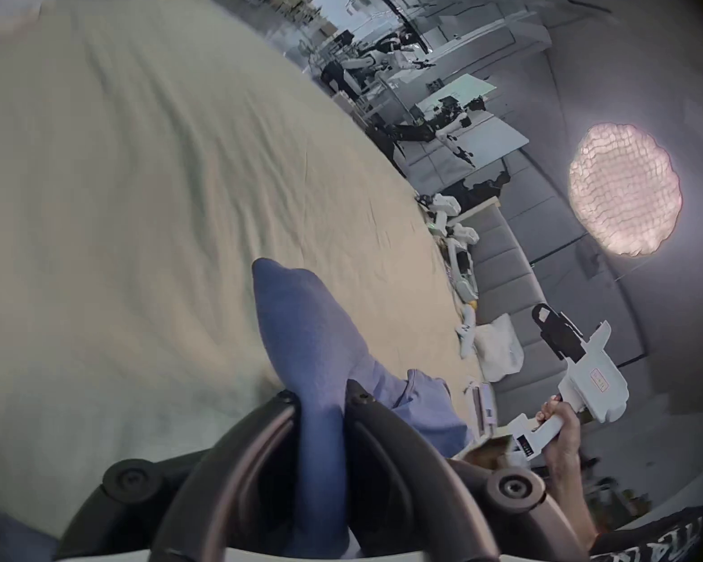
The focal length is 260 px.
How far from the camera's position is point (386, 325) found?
1.348ft

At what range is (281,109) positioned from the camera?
0.42 meters

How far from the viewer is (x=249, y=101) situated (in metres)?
0.34

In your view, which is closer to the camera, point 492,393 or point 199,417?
point 199,417

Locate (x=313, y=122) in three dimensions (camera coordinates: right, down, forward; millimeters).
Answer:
(-85, -381, 529)

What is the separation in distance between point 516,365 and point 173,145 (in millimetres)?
1212

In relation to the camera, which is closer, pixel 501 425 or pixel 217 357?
pixel 217 357

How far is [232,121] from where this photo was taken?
0.28m

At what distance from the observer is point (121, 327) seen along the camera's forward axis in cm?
11.8

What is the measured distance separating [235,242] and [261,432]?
0.652ft

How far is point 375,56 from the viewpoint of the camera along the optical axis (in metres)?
2.73

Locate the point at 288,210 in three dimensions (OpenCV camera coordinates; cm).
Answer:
(-8.1, -9.1, 31.6)

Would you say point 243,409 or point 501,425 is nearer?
point 243,409

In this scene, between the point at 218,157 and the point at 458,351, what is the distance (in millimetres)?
757

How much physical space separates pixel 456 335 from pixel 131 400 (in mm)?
809

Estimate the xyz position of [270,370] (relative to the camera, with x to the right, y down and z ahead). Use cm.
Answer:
(-7.0, 8.0, 20.8)

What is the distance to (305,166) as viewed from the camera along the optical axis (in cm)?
40.0

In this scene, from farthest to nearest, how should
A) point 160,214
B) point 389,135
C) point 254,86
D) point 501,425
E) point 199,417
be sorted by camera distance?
point 389,135 > point 501,425 > point 254,86 > point 160,214 > point 199,417

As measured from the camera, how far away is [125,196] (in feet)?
0.47

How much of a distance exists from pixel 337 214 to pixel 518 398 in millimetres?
1041

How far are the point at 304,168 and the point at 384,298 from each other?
262 millimetres

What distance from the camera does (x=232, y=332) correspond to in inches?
7.53

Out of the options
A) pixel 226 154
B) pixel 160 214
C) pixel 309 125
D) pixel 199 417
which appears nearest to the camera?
pixel 199 417
